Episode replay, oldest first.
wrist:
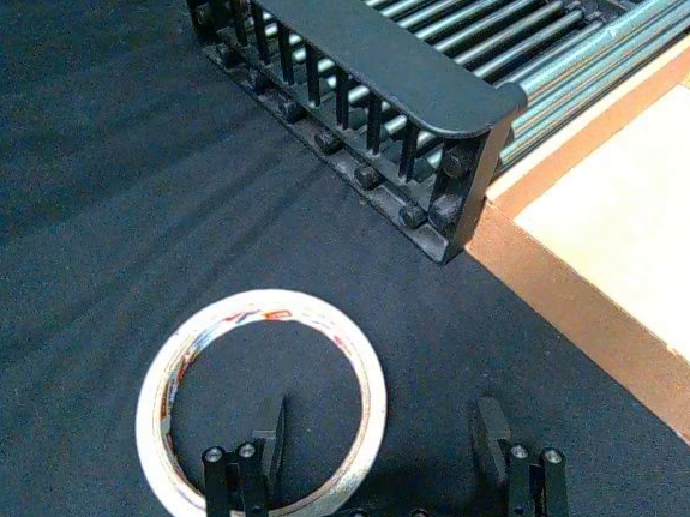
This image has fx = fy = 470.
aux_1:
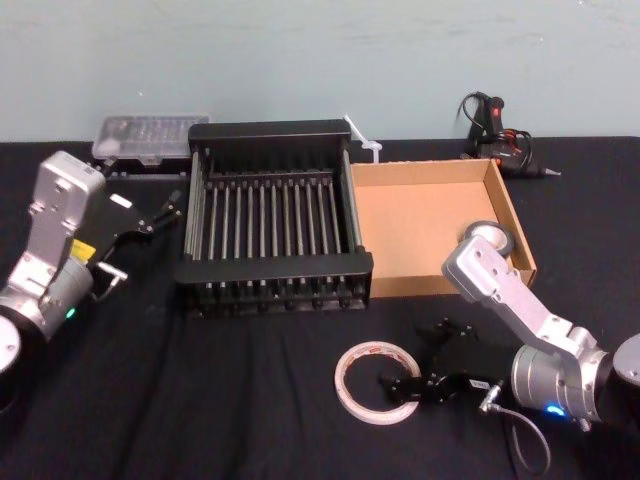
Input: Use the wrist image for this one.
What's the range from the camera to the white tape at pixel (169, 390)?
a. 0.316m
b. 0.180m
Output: b
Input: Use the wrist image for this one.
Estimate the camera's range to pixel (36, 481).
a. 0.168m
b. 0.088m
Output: a
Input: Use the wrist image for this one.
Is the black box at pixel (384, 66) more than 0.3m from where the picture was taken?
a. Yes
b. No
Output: b
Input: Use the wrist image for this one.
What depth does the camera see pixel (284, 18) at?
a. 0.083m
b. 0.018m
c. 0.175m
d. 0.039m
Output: c
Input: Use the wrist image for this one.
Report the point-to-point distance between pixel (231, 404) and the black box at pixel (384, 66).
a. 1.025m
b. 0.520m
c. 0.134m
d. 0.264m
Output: c
